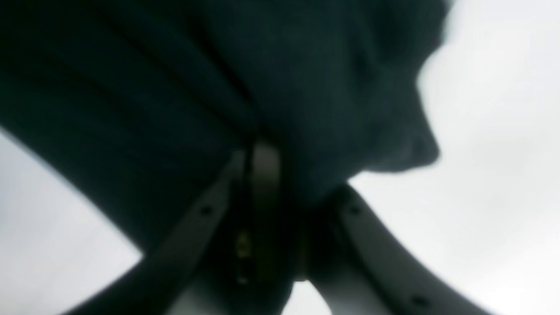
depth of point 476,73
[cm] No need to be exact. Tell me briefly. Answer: Close to 27 centimeters.
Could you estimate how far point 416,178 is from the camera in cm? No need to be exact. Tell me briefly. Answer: About 27 centimeters from the camera.
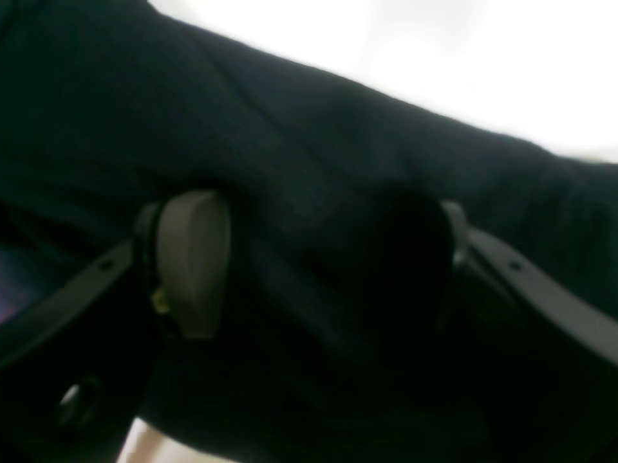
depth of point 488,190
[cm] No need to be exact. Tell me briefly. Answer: Close to 11 centimeters.
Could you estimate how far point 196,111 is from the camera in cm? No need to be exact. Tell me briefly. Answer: About 11 centimeters from the camera.
